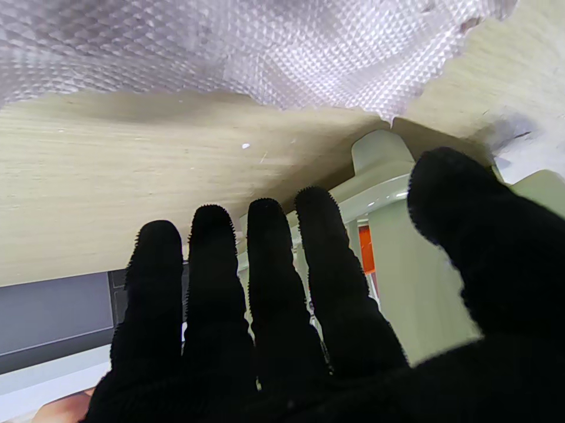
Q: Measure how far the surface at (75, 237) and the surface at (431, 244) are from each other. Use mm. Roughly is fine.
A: approx. 312mm
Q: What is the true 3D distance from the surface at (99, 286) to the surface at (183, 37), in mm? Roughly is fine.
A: approx. 480mm
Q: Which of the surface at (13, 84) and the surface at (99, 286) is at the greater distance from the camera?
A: the surface at (99, 286)
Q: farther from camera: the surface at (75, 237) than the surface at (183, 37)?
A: yes
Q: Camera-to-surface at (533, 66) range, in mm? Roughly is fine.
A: approx. 235mm
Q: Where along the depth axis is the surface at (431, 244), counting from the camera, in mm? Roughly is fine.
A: approx. 217mm
